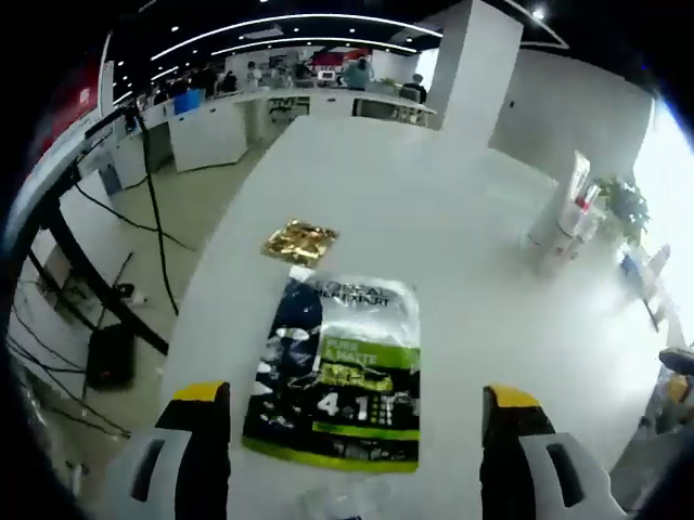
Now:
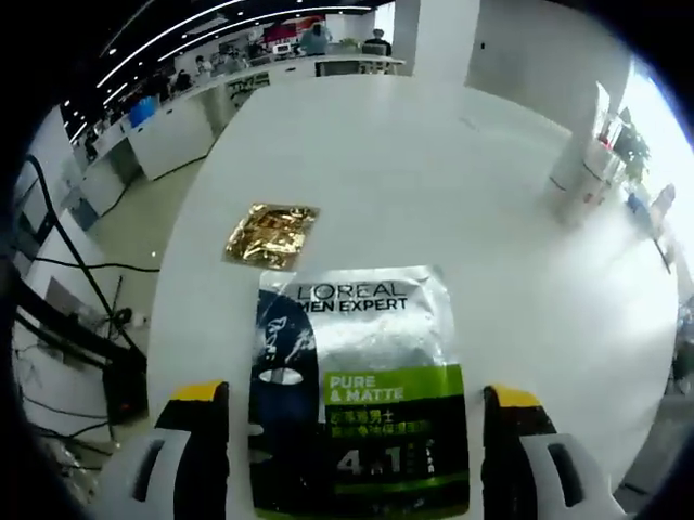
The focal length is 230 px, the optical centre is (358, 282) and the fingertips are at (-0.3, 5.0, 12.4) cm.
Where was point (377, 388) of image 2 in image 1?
[358, 353]
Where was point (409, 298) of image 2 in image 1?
[391, 300]
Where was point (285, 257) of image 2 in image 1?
[310, 259]
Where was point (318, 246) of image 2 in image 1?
[335, 257]
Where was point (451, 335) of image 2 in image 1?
[417, 331]
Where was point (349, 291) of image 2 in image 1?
[351, 289]
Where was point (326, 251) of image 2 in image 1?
[341, 261]
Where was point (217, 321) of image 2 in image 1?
[249, 291]
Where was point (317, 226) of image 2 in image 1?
[336, 244]
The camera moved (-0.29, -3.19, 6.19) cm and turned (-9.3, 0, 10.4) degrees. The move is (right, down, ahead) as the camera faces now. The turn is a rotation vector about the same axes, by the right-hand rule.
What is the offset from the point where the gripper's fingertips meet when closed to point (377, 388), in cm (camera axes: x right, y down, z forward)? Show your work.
In image 1: (358, 353)
Lens distortion: too large to triangulate
Depth ≈ 11.4 cm
Right of the camera ≈ 1.0 cm
Down from the camera ≈ 5.7 cm
Offset = (right, down, depth) - fingertips = (1.0, 5.7, 11.4) - (-0.3, 5.0, 12.4) = (1.3, 0.7, -1.0) cm
Is that point where the fingertips would close? yes
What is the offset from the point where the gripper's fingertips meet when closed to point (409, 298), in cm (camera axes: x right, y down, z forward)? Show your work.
In image 1: (391, 300)
Lens distortion: small
Corrected for the turn = (391, 300) rotated by (9.3, 0, -10.4) degrees = (390, 257)
Disparity in y = 257 - 298 = -41 px
Pixels from centre = 257 - 282 = -25 px
Depth = (focal length × move down - pixels from centre × move ahead) / disparity = (230 × (-3.19) - (-25) × 6.19) / (-41) = (-733.7 - (-154.75)) / (-41) = -578.95 / (-41) = 14.1 cm
Right of the camera = (x - centre x) × depth / focal length = (409 - 358) × 14.1 / 230 = 3.1 cm
Down from the camera = (y - centre y) × depth / focal length = (298 - 282) × 14.1 / 230 = 1.0 cm
Offset = (right, down, depth) - fingertips = (3.1, 1.0, 14.1) - (-0.3, 5.0, 12.4) = (3.4, -4.0, 1.7) cm
Is that point where the fingertips would close? no
